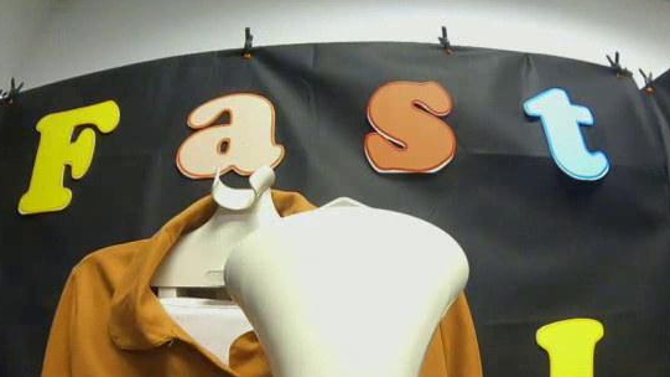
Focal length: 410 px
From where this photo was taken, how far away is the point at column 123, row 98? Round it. Approximately 36 inches
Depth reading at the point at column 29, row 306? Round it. Approximately 27 inches
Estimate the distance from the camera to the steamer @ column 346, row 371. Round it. Approximately 4 inches
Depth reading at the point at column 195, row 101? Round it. Approximately 36 inches
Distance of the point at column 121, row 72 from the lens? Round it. Approximately 38 inches
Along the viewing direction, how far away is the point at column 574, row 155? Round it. Approximately 34 inches
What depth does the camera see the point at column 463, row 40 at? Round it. Approximately 43 inches
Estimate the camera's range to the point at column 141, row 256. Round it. Approximately 14 inches
